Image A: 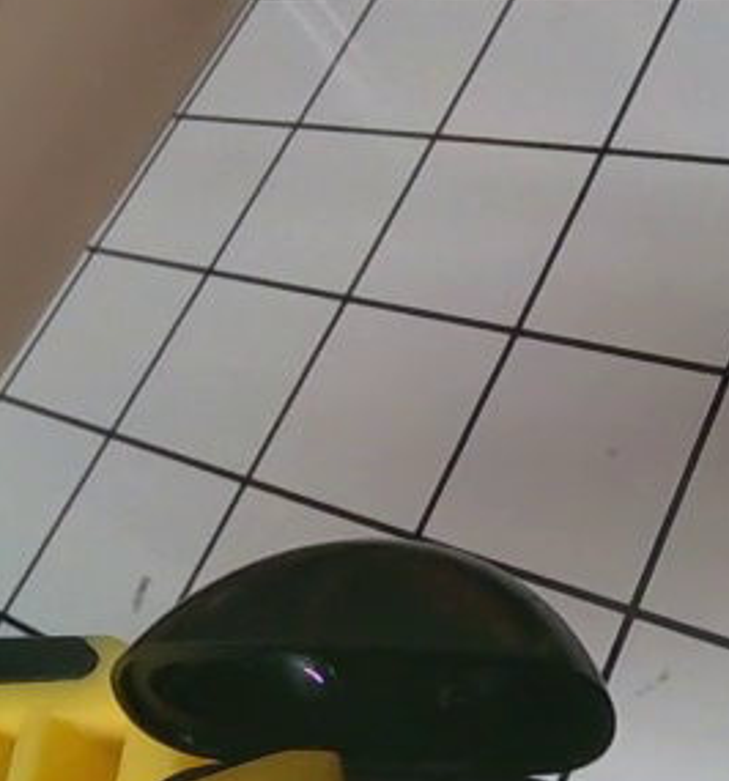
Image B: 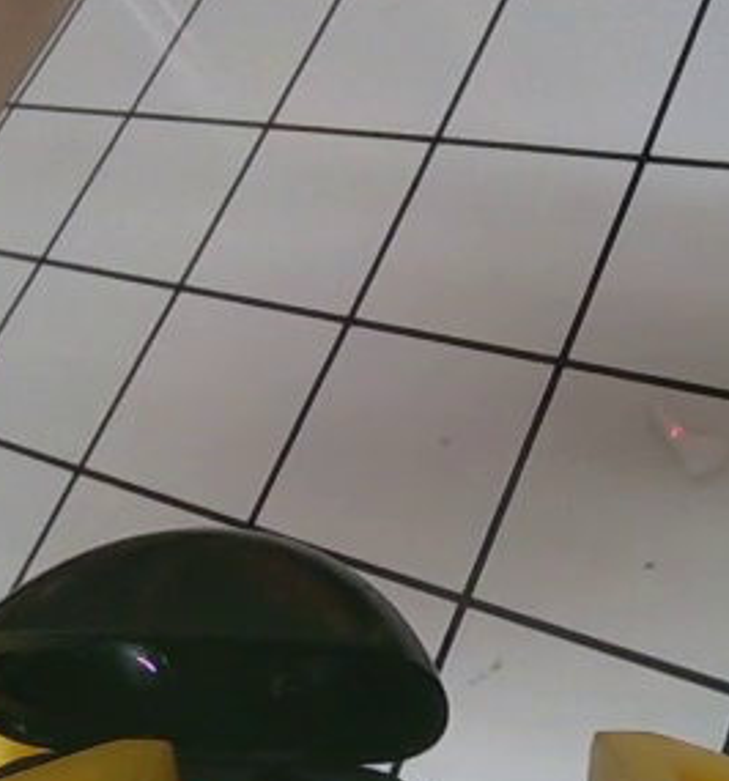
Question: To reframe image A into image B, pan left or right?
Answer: right

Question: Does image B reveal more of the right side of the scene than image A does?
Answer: yes

